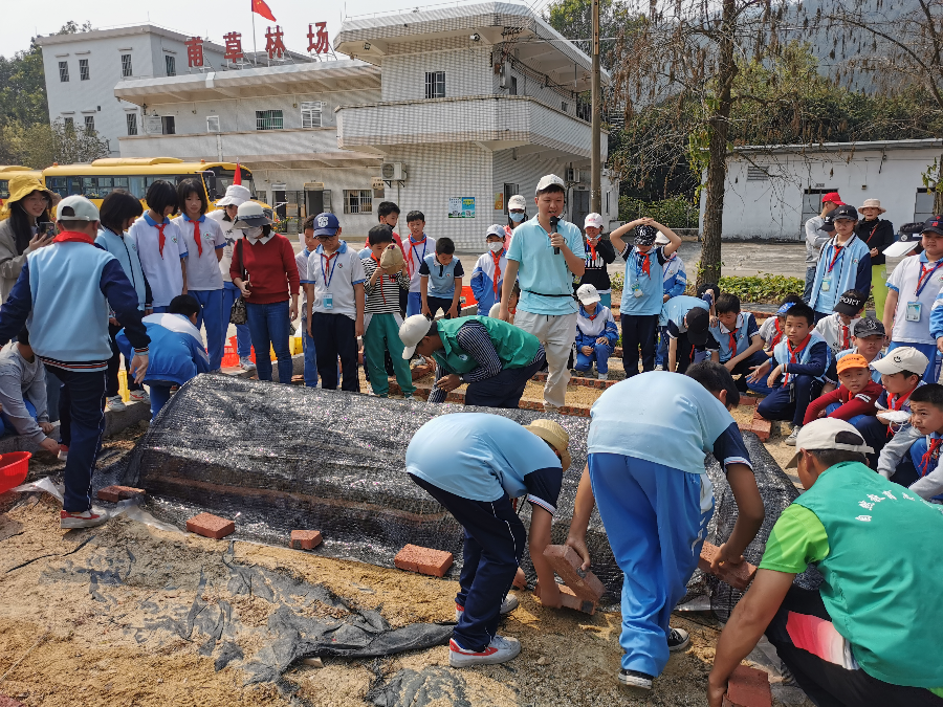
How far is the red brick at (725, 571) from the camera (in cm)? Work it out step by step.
Edge pixels: (700, 553), (751, 580)
Real size ≈ 25.5 cm
Apparent size = √((751 - 700)² + (580 - 553)²) = 58 px
Focal length ≈ 660 px
Distance = focal length × real size / apparent size = 660 × 25.5 / 58 = 290.2 cm
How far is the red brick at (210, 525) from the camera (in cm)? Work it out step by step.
Edge pixels: (189, 519), (231, 533)
Real size ≈ 26.1 cm
Apparent size = √((231 - 189)² + (533 - 519)²) = 44 px
Distance = focal length × real size / apparent size = 660 × 26.1 / 44 = 391.5 cm
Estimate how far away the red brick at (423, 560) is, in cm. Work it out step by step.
Edge pixels: (396, 554), (450, 566)
Real size ≈ 29.4 cm
Apparent size = √((450 - 396)² + (566 - 554)²) = 55 px
Distance = focal length × real size / apparent size = 660 × 29.4 / 55 = 352.8 cm
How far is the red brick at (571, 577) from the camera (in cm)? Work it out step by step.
Edge pixels: (549, 544), (598, 601)
Real size ≈ 31.6 cm
Apparent size = √((598 - 549)² + (601 - 544)²) = 75 px
Distance = focal length × real size / apparent size = 660 × 31.6 / 75 = 278.1 cm
